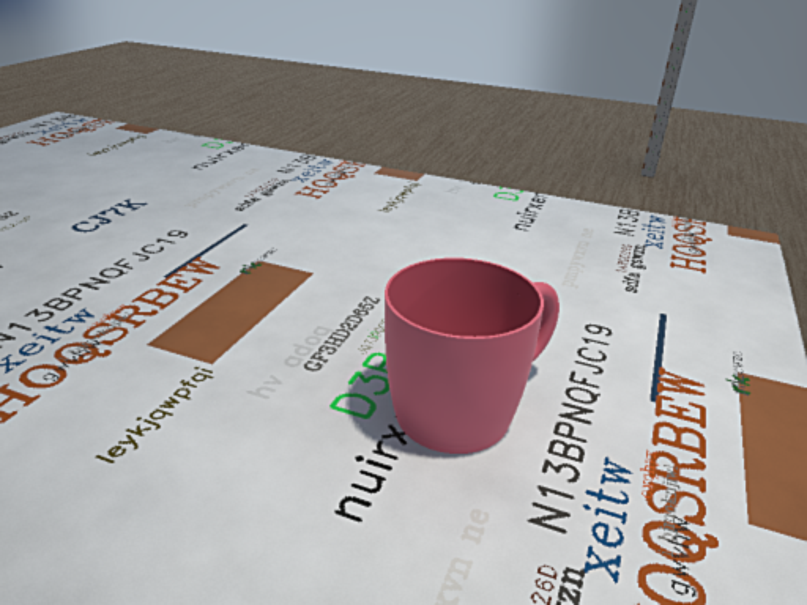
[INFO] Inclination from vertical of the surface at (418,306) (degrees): 3
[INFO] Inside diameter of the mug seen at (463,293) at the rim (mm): 75
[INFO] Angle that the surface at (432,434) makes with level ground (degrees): 79
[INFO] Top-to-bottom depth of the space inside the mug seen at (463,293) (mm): 70
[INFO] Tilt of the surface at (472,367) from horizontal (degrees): 89
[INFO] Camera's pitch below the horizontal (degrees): 31
